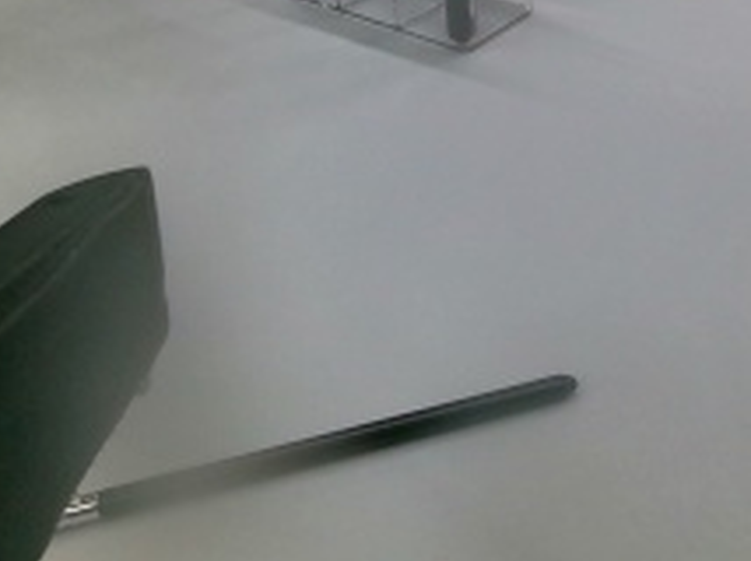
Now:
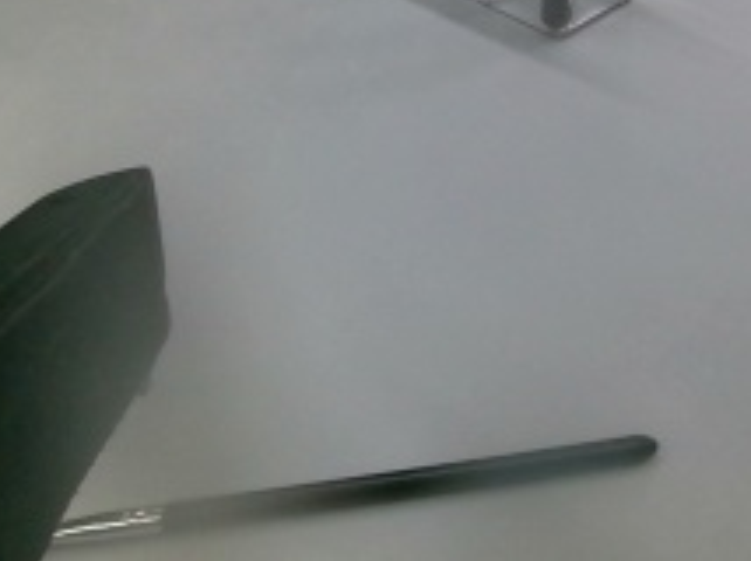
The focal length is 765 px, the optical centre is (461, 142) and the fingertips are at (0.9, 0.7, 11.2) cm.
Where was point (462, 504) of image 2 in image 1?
[408, 453]
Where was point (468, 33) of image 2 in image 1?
[380, 54]
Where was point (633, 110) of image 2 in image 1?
[541, 107]
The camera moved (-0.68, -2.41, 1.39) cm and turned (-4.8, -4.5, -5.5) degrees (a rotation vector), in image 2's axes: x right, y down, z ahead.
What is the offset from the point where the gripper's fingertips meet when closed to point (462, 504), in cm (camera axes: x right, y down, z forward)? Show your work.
Same point in image 1: (408, 453)
Lens distortion: small
Corrected for the turn = (408, 453) rotated by (4.8, 4.5, 5.5) degrees = (443, 376)
Parallax in y = 376 - 504 = -128 px
Pixels from centre = 376 - 142 = 234 px
Depth = (focal length · move down - pixels from centre · move ahead) / parallax = (765 · (-2.41) - 234 · 1.39) / (-128) = (-1843.65 - 325.26) / (-128) = -2168.91 / (-128) = 16.9 cm
Right of the camera = (x - centre x) · depth / focal length = (462 - 461) · 16.9 / 765 = 0.0 cm
Down from the camera = (y - centre y) · depth / focal length = (504 - 142) · 16.9 / 765 = 8.0 cm
From the fingertips = (right, down, depth) - fingertips = (0.0, 8.0, 16.9) - (0.9, 0.7, 11.2) = (-0.9, 7.3, 5.7) cm
Between the fingers? no
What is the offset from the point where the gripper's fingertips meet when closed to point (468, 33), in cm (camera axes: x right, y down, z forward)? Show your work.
Same point in image 1: (380, 54)
Lens distortion: small
Corrected for the turn = (380, 54) rotated by (4.8, 4.5, 5.5) degrees = (452, -16)
Parallax in y = -16 - 33 = -49 px
Pixels from centre = -16 - 142 = -158 px
Depth = (focal length · move down - pixels from centre · move ahead) / parallax = (765 · (-2.41) - (-158) · 1.39) / (-49) = (-1843.65 - (-219.62)) / (-49) = -1624.03 / (-49) = 33.1 cm
Right of the camera = (x - centre x) · depth / focal length = (468 - 461) · 33.1 / 765 = 0.3 cm
Down from the camera = (y - centre y) · depth / focal length = (33 - 142) · 33.1 / 765 = -4.7 cm
From the fingertips = (right, down, depth) - fingertips = (0.3, -4.7, 33.1) - (0.9, 0.7, 11.2) = (-0.6, -5.4, 21.9) cm
Between the fingers? no
